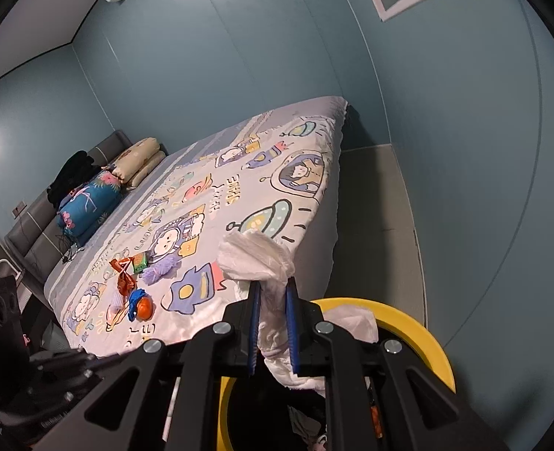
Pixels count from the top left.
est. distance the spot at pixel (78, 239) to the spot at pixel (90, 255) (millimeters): 469
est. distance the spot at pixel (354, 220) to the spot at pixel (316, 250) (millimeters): 656
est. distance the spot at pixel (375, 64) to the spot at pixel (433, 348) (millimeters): 1532
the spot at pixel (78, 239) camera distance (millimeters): 1264
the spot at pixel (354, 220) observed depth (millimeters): 1096
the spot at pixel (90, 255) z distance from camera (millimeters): 1036
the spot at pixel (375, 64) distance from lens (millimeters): 1070
